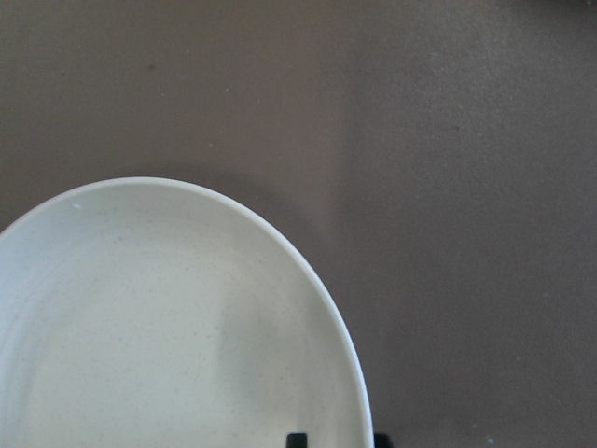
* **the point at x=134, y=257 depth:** 197 millimetres
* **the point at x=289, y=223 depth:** 188 millimetres
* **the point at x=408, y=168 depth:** 179 millimetres
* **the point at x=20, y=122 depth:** 237 millimetres
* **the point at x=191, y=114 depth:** 210 millimetres
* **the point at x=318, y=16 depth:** 201 millimetres
